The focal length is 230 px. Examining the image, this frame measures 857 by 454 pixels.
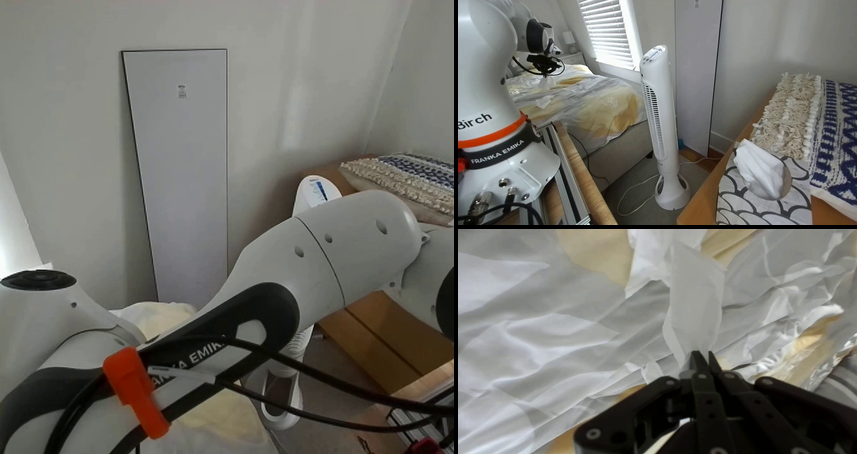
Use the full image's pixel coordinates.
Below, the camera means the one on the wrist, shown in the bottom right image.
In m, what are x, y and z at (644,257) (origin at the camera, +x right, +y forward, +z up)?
(-0.015, 0.241, 0.089)

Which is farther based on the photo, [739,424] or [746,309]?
[746,309]

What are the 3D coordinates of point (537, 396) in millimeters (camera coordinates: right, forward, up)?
(-159, 298, -70)

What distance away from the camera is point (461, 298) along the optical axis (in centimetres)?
20.5

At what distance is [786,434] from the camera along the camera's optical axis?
0.245 feet

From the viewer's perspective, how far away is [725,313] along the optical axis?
43.5 cm

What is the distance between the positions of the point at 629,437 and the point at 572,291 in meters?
0.21

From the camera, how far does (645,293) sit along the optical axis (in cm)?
31.2

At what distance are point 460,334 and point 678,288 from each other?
0.705 ft

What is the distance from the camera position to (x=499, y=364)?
25.2 centimetres

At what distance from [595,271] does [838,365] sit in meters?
1.16

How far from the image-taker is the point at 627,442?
0.09m

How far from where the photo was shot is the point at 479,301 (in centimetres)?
21.3

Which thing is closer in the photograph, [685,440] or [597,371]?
[685,440]

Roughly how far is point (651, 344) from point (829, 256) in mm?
443

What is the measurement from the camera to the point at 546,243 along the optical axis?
21.5 cm

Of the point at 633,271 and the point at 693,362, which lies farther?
the point at 633,271
